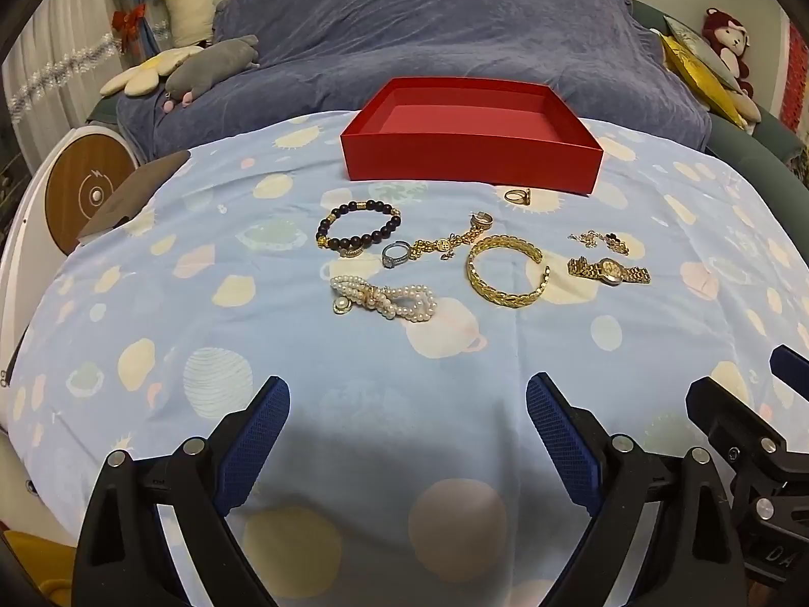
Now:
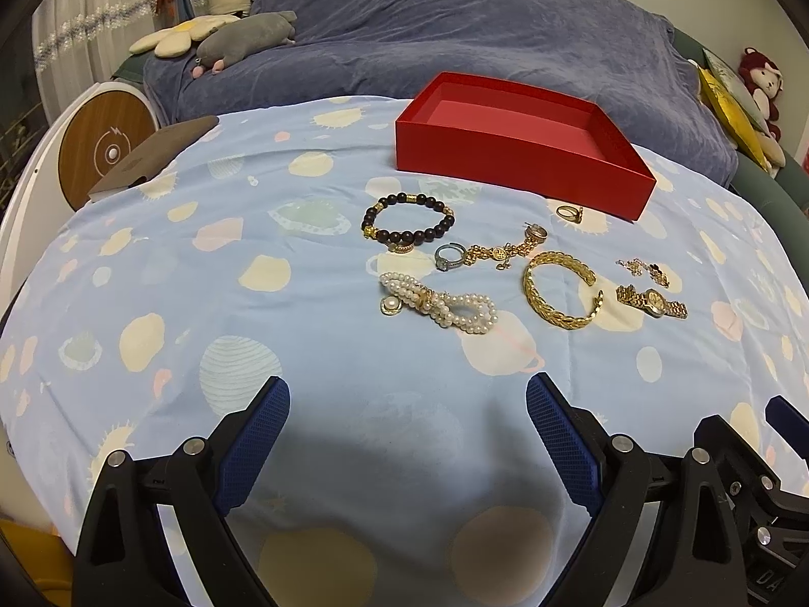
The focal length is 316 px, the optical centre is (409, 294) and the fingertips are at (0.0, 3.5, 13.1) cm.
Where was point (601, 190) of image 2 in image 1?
[552, 169]
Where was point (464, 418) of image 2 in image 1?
[411, 400]
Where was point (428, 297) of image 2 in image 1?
[371, 293]
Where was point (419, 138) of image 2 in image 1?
[366, 148]
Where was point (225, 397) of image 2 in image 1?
[207, 401]
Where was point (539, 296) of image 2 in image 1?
[481, 279]
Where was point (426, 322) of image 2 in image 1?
[374, 316]
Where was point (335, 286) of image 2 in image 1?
[293, 294]
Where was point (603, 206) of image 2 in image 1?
[555, 184]
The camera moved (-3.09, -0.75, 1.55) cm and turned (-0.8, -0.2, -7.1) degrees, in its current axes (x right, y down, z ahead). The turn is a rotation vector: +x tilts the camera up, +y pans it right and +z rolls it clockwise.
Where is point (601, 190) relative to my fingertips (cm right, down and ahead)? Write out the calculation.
Same point in image 1: (552, 169)
Lens distortion: too large to triangulate
Depth by eye ≈ 23.1 cm
Right of the camera ≈ 17.0 cm
Down from the camera ≈ -9.2 cm
Offset = (right, down, depth) − fingertips = (17.0, -9.2, 23.1) − (0.0, 3.5, 13.1) = (17.0, -12.7, 10.0) cm
Between the fingers? no
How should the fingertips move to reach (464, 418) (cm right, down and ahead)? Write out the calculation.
Same point in image 1: (411, 400)
Lens distortion: small
With the camera's turn undone = (411, 400) rotated by (0.8, 0.2, 7.1) degrees = (399, 395)
Disparity in x = 399 − 464 = -65 px
Pixels from centre = 399 − 409 = -10 px
Depth = (focal length × move right − pixels from centre × move ahead) / disparity = (316 × (-3.09) − (-10) × 1.55) / (-65) = (-976.44 − (-15.5)) / (-65) = -960.94 / (-65) = 14.8 cm
Right of the camera ≈ 2.7 cm
Down from the camera ≈ 6.2 cm
Offset = (right, down, depth) − fingertips = (2.7, 6.2, 14.8) − (0.0, 3.5, 13.1) = (2.7, 2.7, 1.7) cm
Between the fingers? no
